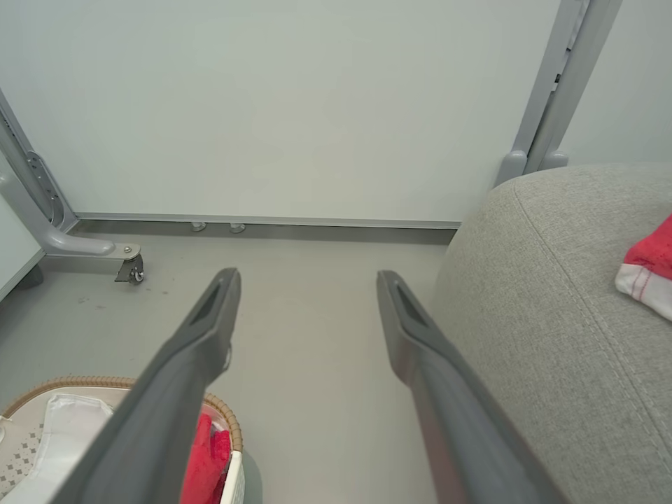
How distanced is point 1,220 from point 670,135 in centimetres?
117.2

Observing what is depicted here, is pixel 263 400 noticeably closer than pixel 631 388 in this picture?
No

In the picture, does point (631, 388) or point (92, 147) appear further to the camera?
point (92, 147)

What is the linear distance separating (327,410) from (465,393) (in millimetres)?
494

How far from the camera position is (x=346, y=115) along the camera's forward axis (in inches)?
23.43

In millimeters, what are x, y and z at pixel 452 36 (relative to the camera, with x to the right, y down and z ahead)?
(170, -316, 517)

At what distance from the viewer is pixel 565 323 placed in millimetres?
260

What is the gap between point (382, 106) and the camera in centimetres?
58.5

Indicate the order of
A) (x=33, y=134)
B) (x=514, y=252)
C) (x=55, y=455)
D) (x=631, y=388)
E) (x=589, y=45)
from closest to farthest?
(x=631, y=388), (x=514, y=252), (x=55, y=455), (x=589, y=45), (x=33, y=134)

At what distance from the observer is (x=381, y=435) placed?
49.5 cm

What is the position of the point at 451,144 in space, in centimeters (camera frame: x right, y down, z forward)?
(20.2, -18.9, 62.7)

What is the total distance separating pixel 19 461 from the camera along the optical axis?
35.3cm

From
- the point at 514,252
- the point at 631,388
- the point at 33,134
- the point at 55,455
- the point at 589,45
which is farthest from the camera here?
the point at 33,134

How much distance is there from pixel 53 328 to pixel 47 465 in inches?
12.76

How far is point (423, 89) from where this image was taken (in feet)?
1.861

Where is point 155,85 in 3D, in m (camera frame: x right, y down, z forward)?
(-0.314, -0.291, 0.561)

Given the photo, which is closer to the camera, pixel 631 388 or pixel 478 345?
pixel 631 388

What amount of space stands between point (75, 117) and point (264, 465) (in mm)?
696

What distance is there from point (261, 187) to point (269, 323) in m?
0.275

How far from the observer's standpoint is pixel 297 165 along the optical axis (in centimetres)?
66.0

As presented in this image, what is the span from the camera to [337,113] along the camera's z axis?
0.593 meters

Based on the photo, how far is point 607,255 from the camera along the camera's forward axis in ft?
0.905

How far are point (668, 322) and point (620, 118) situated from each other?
0.510 metres
